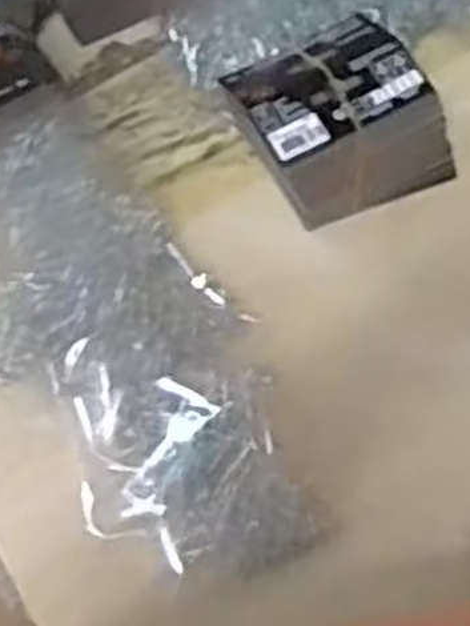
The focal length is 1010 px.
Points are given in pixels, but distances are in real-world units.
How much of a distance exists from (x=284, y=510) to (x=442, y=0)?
13.05 inches

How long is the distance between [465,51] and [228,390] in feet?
0.960

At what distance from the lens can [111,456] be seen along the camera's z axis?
51.2 centimetres

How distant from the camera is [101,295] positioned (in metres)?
0.533

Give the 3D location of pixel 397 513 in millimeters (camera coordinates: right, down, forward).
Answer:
(79, 97, 498)

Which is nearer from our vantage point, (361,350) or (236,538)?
(236,538)

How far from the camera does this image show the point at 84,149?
0.558 metres

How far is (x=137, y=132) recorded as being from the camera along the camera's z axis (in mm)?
628

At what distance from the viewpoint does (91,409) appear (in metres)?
0.516

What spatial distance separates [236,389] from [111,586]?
0.366ft

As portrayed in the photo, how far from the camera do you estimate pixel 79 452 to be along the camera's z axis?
0.512 meters

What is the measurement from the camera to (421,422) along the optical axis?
1.796 ft

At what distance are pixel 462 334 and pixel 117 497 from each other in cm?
21.4

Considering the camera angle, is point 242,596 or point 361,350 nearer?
point 242,596

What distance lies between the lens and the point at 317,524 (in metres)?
0.494

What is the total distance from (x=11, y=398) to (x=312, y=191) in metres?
0.195

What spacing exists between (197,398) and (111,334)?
0.186ft

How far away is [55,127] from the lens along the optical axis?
1.841 ft

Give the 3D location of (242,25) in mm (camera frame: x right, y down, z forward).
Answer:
(5, -176, 608)

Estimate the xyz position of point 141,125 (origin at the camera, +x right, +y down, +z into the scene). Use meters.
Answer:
(-0.059, -0.118, 0.630)

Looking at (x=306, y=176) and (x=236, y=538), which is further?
(x=306, y=176)
